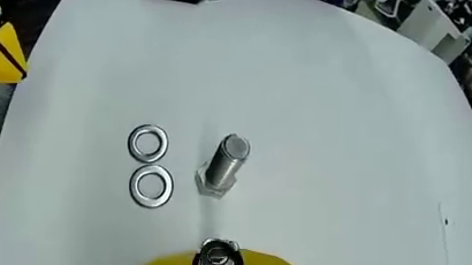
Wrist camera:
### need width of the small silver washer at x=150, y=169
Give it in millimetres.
34 mm

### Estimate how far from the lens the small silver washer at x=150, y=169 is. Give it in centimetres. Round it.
20 cm

